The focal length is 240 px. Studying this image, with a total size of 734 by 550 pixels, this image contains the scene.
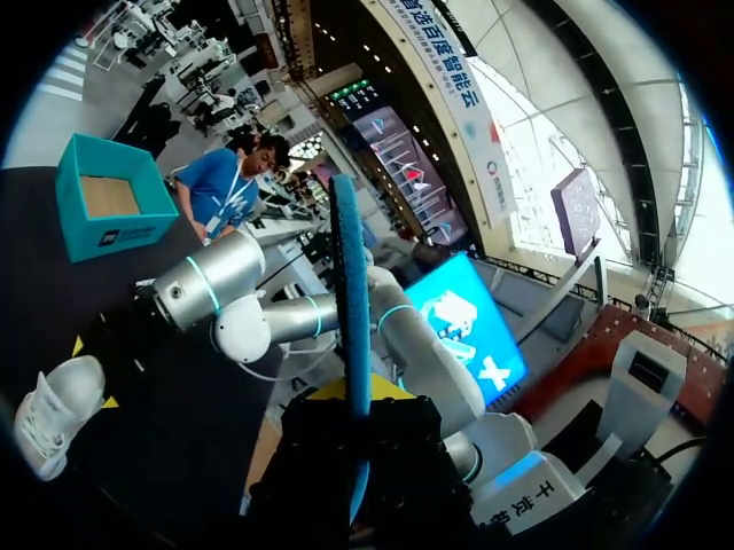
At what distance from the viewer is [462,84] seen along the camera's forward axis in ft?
16.256

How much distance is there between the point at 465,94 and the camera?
5.190 m

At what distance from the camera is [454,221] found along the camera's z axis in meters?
7.085

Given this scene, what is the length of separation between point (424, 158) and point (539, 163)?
359.7 centimetres

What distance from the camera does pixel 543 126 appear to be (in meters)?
4.132

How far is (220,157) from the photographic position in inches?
41.86

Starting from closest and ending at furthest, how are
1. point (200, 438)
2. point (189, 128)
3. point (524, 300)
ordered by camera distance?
1. point (200, 438)
2. point (524, 300)
3. point (189, 128)

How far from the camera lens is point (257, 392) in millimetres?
672

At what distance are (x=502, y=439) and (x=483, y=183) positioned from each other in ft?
25.491

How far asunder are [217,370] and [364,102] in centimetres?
847.5

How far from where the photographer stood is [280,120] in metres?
6.340

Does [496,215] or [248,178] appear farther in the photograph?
[496,215]

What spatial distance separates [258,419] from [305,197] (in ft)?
17.375

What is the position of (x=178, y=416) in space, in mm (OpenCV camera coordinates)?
(-407, 297, 349)

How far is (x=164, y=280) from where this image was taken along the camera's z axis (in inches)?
10.22

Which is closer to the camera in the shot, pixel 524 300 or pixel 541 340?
pixel 541 340

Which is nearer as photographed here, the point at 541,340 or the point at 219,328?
the point at 219,328

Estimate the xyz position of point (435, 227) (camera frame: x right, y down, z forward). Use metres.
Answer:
(2.168, -1.642, 7.117)

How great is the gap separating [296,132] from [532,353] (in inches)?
323.72

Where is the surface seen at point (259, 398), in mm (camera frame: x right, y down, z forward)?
(-337, 378, 664)

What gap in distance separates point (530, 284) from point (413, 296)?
2.601 m

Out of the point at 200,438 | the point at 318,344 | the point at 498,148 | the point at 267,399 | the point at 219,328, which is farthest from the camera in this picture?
the point at 498,148

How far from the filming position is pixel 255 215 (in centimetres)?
227.4
